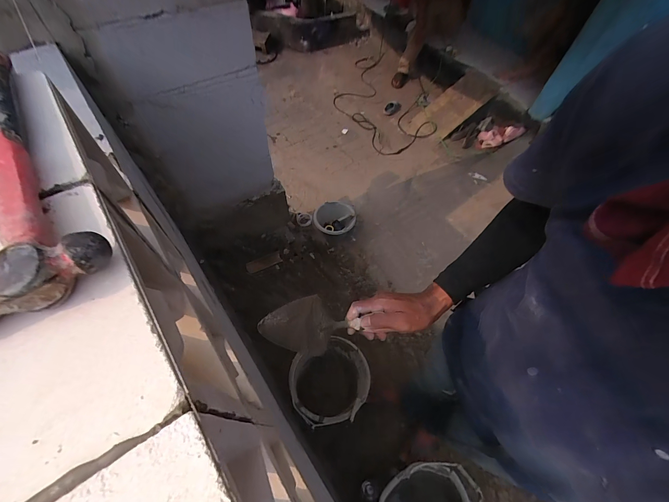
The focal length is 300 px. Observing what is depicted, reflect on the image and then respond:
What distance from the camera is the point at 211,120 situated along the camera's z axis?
1.035 m

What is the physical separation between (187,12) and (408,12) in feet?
5.305

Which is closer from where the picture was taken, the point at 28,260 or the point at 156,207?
the point at 28,260

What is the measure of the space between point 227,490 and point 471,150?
2147 millimetres

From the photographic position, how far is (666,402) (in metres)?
0.177

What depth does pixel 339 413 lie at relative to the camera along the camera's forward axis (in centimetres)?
97.0

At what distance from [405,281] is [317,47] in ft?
5.941

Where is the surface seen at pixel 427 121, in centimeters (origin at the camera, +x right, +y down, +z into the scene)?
(62.7, -87.3, 201.3)

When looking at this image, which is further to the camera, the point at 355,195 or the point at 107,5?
the point at 355,195

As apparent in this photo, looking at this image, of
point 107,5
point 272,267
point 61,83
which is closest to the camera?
point 61,83

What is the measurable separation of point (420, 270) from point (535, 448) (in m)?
1.336

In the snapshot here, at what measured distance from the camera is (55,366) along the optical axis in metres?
0.165

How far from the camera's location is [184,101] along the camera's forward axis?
921mm

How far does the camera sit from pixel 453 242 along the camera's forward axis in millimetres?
1663

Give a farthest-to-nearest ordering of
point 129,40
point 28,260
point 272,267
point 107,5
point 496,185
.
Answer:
point 496,185
point 272,267
point 129,40
point 107,5
point 28,260

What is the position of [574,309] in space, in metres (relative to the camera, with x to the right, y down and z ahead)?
(0.184, 0.045, 0.229)

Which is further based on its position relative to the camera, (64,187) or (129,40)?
(129,40)

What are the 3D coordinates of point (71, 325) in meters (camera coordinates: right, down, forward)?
(-0.156, 0.044, 0.177)

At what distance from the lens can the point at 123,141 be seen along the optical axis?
876 mm

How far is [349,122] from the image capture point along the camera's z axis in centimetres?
208.6

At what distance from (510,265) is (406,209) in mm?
1445

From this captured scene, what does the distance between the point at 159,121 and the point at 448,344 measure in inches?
40.04

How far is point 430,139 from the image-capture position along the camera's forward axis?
1998 millimetres
